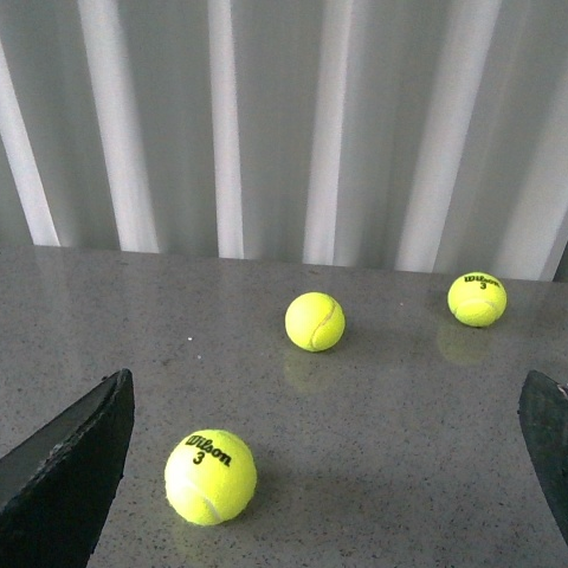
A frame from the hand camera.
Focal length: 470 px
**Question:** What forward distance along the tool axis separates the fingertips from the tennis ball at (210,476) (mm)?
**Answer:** 143 millimeters

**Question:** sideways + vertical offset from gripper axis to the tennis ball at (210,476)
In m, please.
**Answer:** Left by 0.058 meters, down by 0.207 meters

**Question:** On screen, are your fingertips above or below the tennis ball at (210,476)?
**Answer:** Above

